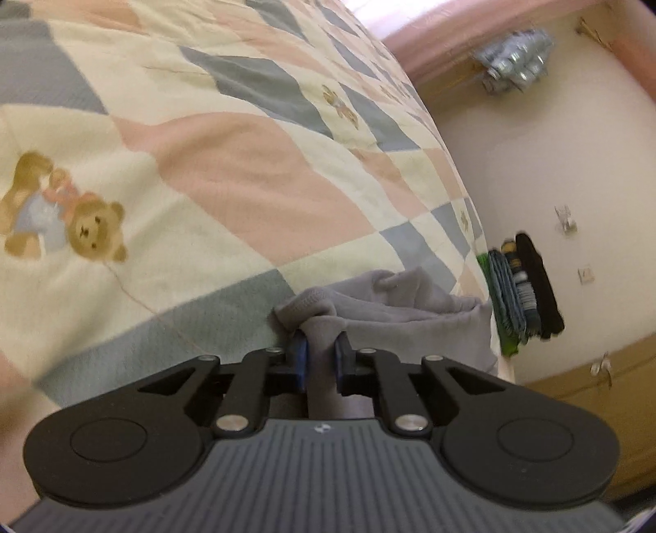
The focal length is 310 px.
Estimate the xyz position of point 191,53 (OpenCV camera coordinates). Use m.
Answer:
(-0.118, -0.189, 0.207)

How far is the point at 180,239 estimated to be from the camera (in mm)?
143

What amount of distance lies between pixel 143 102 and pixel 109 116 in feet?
0.105

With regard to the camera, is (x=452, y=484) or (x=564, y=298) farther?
(x=564, y=298)

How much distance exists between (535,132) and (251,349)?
228.9cm

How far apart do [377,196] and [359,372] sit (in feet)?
0.918

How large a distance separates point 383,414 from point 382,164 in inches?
16.71

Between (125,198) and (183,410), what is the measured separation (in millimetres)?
112

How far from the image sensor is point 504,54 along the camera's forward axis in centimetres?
134.7

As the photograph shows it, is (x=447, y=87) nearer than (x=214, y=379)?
No

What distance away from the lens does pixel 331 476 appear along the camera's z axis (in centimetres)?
4.7

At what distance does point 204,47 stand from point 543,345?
6.136 feet

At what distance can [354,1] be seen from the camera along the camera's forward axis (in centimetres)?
130.0

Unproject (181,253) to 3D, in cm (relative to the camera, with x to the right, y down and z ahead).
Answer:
(-7.0, -0.6, 14.0)

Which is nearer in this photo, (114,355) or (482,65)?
(114,355)

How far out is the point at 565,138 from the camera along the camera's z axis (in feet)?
4.697

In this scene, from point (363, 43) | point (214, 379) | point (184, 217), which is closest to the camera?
point (214, 379)

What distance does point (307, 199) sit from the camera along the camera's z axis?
0.741 ft

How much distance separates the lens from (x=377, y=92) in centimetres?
57.6

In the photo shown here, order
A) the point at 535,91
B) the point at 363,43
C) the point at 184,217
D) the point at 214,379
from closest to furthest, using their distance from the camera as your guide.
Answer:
the point at 214,379
the point at 184,217
the point at 363,43
the point at 535,91

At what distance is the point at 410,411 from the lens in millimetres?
64

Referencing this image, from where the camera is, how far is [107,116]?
12.4 cm

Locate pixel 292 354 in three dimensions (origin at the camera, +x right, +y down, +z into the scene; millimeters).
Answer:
(-12, 34, 112)
